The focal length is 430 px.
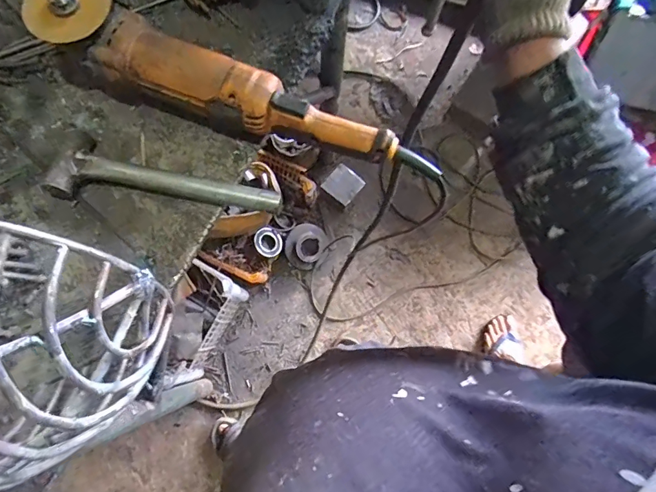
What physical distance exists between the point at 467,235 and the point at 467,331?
28.9 cm

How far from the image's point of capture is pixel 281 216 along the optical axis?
1308 millimetres

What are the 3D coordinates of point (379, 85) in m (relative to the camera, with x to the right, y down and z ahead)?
(0.167, -0.532, 1.431)

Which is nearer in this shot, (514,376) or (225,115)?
(514,376)

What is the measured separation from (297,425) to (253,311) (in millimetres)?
1012

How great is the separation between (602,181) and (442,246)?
40.67 inches

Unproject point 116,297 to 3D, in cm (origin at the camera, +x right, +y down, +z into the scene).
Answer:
(-10.9, 2.6, 21.5)

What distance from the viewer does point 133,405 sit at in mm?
712

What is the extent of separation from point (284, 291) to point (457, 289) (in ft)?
1.73

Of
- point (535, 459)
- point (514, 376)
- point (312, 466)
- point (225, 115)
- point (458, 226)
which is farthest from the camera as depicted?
point (458, 226)

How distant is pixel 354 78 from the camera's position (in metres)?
1.46

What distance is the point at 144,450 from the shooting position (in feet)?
3.97

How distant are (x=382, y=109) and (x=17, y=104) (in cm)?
113.1

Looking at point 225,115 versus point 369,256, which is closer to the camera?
point 225,115

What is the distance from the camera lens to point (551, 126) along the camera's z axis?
327 millimetres

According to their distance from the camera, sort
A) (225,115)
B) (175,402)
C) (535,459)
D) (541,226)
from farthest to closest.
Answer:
(175,402) → (225,115) → (541,226) → (535,459)

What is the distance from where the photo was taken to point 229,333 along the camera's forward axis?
127.4cm

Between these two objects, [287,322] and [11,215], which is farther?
[287,322]

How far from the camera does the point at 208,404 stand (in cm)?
122.4

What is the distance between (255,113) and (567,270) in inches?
12.05

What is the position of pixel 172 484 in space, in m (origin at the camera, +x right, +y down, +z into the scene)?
(-0.440, 0.674, 1.187)

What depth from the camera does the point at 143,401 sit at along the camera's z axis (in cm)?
76.1

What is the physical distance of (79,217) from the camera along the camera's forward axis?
0.44 m
